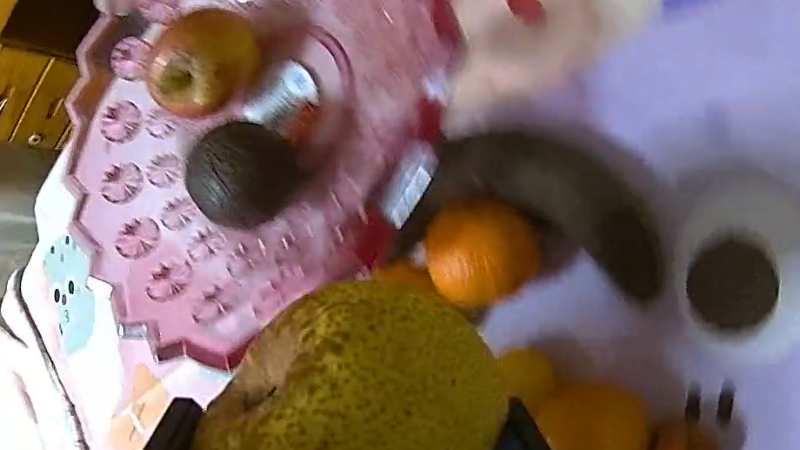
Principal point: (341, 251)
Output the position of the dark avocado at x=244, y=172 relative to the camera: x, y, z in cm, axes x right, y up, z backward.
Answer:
(-4.7, 4.4, -24.6)
